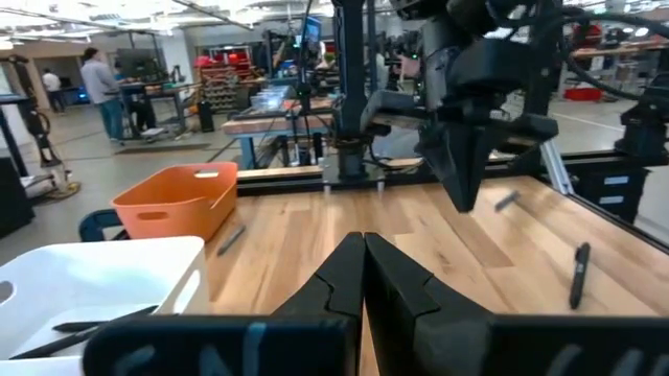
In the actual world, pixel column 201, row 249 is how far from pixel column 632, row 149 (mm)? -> 838 mm
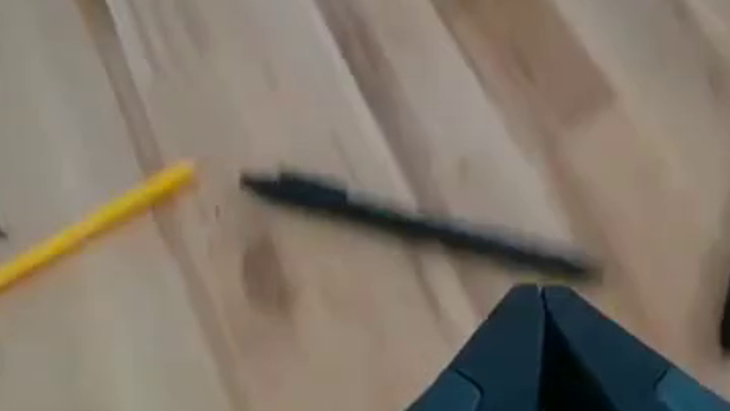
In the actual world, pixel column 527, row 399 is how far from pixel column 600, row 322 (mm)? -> 25 mm
